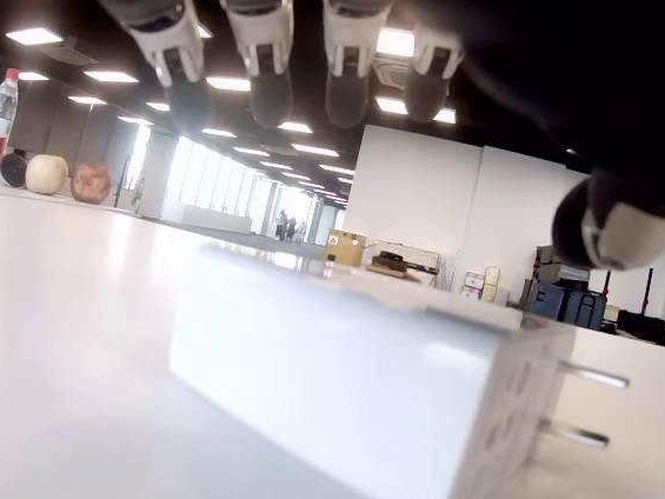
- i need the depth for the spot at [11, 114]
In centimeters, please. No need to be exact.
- 73cm
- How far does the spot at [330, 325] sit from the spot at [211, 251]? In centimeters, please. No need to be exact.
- 3cm
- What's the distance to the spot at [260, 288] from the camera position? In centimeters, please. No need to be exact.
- 8cm
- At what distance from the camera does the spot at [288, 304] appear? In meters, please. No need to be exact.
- 0.07m
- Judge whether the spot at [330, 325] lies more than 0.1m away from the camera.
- no
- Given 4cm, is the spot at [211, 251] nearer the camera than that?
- no
